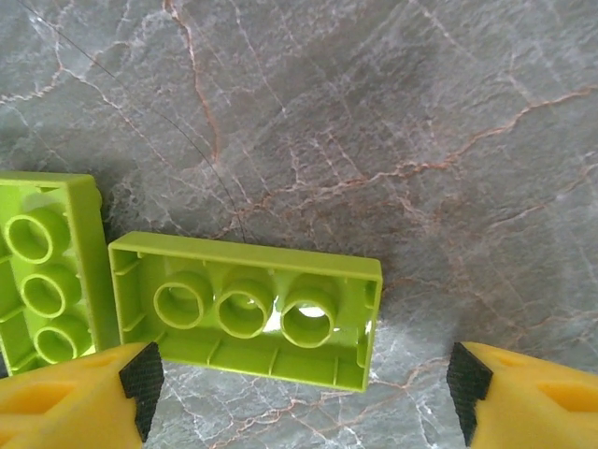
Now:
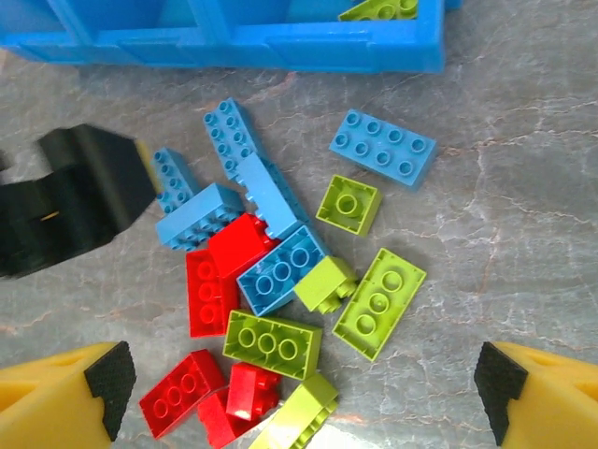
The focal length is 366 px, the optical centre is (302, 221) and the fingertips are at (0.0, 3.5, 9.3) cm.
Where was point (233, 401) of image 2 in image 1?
out of view
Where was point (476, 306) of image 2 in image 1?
[227, 185]
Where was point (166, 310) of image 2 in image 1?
out of view
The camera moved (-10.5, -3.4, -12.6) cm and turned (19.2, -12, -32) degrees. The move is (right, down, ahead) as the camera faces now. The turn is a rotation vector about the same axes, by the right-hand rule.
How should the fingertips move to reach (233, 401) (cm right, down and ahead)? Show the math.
Match in image 1: out of view, so can't triangulate
Depth ~ 23.6 cm
Right of the camera = (x - centre x) * depth / focal length = (233 - 302) * 23.6 / 366 = -4.4 cm
Down from the camera = (y - centre y) * depth / focal length = (401 - 221) * 23.6 / 366 = 11.6 cm
Offset = (right, down, depth) - fingertips = (-4.4, 11.6, 23.6) - (0.0, 3.5, 9.3) = (-4.4, 8.1, 14.3) cm
Is that point where the fingertips would close? no
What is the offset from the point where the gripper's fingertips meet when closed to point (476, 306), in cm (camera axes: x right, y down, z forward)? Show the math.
Match in image 1: (227, 185)
Lens distortion: small
With the camera's turn undone = (227, 185) rotated by (-19.2, 12, 32) degrees = (298, 290)
Shift in x = 298 - 476 = -178 px
Pixels from centre = 298 - 302 = -4 px
Depth = (focal length * move right - pixels from centre * move ahead) / shift = (366 * (-10.5) - (-4) * (-12.6)) / (-178) = (-3843 - 50.4) / (-178) = -3893.4 / (-178) = 21.9 cm
Right of the camera = (x - centre x) * depth / focal length = (476 - 302) * 21.9 / 366 = 10.4 cm
Down from the camera = (y - centre y) * depth / focal length = (306 - 221) * 21.9 / 366 = 5.1 cm
Offset = (right, down, depth) - fingertips = (10.4, 5.1, 21.9) - (0.0, 3.5, 9.3) = (10.4, 1.6, 12.6) cm
Is that point where the fingertips would close? no
